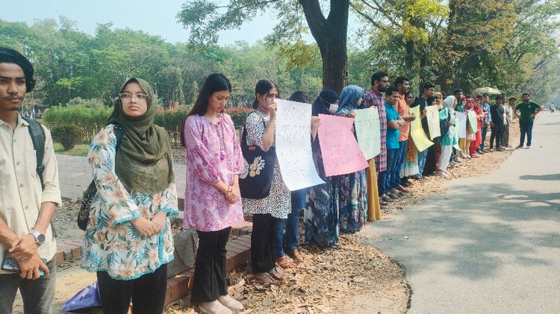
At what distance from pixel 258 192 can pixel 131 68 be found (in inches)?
1932

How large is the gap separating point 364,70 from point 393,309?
1486 cm

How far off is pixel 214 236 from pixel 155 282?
1.88 ft

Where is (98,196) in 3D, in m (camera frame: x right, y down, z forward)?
(-0.99, 0.22, 2.18)

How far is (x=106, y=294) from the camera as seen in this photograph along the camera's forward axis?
219 centimetres

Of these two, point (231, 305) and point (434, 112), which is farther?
point (434, 112)

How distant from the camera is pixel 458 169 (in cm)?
938

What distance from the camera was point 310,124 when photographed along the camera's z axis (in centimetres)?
397

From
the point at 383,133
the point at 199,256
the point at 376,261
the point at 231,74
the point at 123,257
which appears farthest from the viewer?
the point at 231,74

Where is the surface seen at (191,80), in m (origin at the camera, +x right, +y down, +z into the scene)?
(-9.58, -8.33, 42.88)

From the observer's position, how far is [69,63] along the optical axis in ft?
163

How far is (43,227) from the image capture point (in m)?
1.92

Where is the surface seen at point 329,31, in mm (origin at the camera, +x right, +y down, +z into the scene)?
(1008, -2547, 8039)

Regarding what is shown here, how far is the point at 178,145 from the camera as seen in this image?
51.4 ft

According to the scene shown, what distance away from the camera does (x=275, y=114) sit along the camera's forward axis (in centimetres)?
330

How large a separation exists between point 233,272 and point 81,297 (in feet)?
4.27

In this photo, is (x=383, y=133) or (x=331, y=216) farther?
(x=383, y=133)

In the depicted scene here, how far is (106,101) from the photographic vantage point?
45562 mm

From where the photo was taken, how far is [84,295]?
2.53 metres

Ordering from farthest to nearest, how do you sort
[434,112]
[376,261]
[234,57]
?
[234,57], [434,112], [376,261]

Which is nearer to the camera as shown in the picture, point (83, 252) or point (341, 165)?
point (83, 252)

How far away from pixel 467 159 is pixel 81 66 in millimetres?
49953

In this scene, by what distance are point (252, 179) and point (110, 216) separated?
1.35 meters
